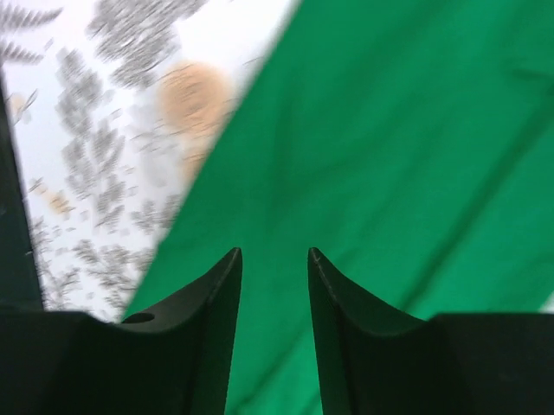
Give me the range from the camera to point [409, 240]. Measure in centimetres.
roughly 22.4 centimetres
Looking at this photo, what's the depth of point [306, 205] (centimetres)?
roughly 21.7 centimetres
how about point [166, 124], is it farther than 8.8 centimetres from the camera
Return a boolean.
true
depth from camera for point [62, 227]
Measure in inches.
roughly 8.8 inches
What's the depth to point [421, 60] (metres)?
roughly 0.188 metres
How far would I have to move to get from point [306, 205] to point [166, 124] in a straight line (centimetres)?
roughly 9.8 centimetres
